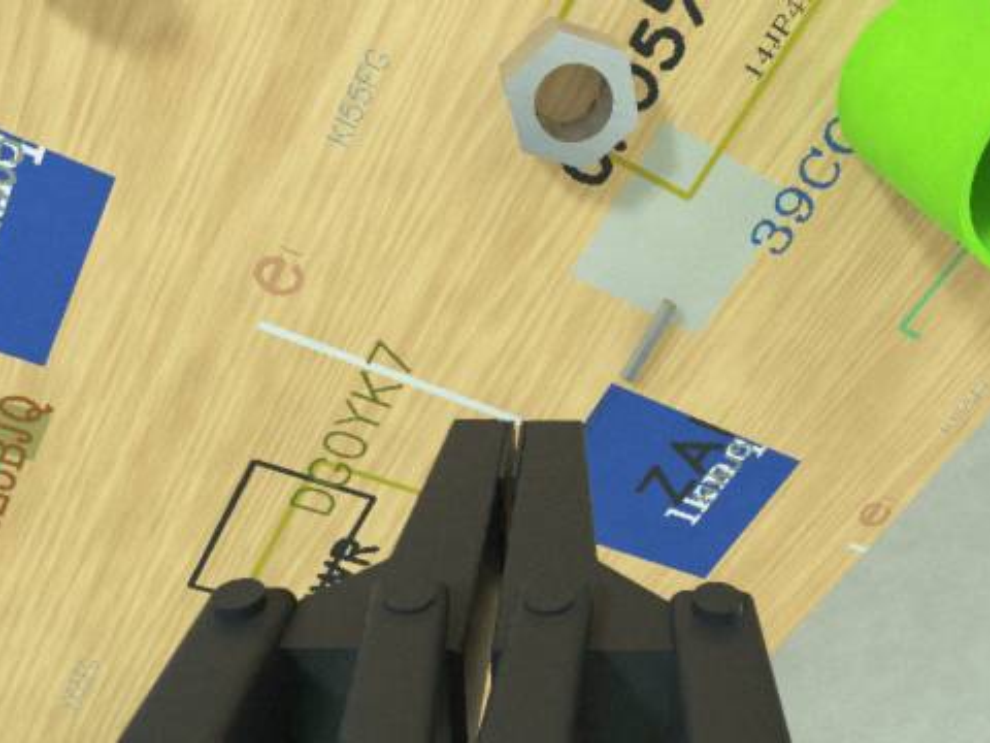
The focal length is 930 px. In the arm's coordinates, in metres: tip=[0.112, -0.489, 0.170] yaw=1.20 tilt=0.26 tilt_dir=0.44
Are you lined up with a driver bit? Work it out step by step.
Driver bit: at (648, 341)
Going straight down, the gripper lands at: (441, 62)
Error right in the picture ≈ 0.070 m
Error up in the picture ≈ -0.106 m
Picture right, in the arm's axes = (cos(yaw), sin(yaw)) = (cos(1.20), sin(1.20)) = (0.362, 0.932)
Picture up, in the arm's axes = (-sin(yaw), cos(yaw)) = (-0.932, 0.362)
Move = error right · picture right + error up · picture up = 0.070 · (0.362, 0.932) + (-0.106) · (-0.932, 0.362) = (0.124, 0.027) m
Target = tip + move = (0.112, -0.489) + (0.124, 0.027) = (0.236, -0.462) m
Length of the move = √(0.124² + 0.027²) = 0.127 m
Lined up (within 0.02 m)? 0.127 ≥ 0.02, so no
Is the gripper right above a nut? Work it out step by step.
Nut: at (592, 124)
Going straight down, the gripper lands at: (441, 62)
Error right in the picture ≈ 0.047 m
Error up in the picture ≈ -0.018 m
Picture right, in the arm's axes = (cos(yaw), sin(yaw)) = (cos(1.20), sin(1.20)) = (0.362, 0.932)
Picture up, in the arm's axes = (-sin(yaw), cos(yaw)) = (-0.932, 0.362)
Move = error right · picture right + error up · picture up = 0.047 · (0.362, 0.932) + (-0.018) · (-0.932, 0.362) = (0.034, 0.037) m
Target = tip + move = (0.112, -0.489) + (0.034, 0.037) = (0.146, -0.452) m
Length of the move = √(0.034² + 0.037²) = 0.050 m
Lined up (within 0.02 m)? 0.050 ≥ 0.02, so no
